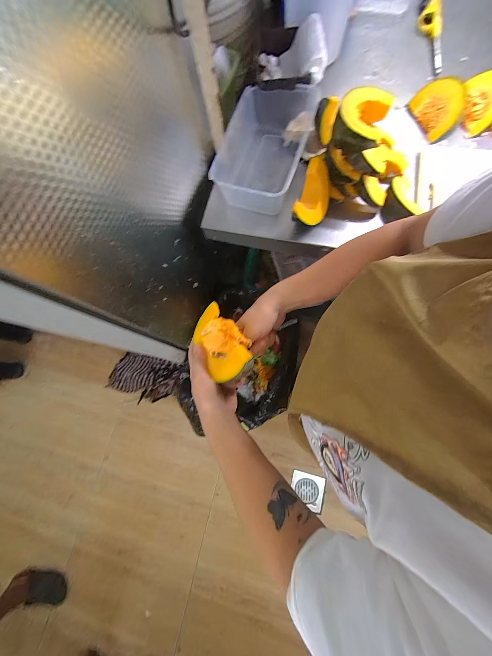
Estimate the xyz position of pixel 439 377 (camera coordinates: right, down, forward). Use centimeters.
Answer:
(13.5, 3.4, 16.7)

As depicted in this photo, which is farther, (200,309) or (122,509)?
(122,509)

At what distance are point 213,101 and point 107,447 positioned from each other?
4.843ft

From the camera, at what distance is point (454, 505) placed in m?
0.128

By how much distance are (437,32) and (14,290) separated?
1131 millimetres

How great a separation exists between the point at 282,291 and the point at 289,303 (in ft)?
0.070

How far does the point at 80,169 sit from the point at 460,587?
96.0 centimetres

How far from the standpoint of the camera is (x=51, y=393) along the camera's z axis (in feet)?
4.625

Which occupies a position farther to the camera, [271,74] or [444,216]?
[271,74]

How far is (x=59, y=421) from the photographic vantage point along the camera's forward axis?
138.0cm

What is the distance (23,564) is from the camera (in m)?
1.122

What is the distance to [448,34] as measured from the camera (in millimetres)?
635

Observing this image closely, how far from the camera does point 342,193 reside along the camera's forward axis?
0.495 meters

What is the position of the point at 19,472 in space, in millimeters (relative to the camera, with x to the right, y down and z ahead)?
(-1236, 785, 1306)

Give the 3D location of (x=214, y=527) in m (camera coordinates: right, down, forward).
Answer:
(-0.146, 0.923, 1.110)

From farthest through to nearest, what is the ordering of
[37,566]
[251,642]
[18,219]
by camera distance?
[37,566], [251,642], [18,219]

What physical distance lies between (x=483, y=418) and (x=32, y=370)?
6.257 feet

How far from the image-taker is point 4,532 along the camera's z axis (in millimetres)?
1207

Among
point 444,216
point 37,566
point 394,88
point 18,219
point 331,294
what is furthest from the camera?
point 37,566

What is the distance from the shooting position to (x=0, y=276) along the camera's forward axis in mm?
248

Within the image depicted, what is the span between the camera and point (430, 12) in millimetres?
636

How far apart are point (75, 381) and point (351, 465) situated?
1634mm
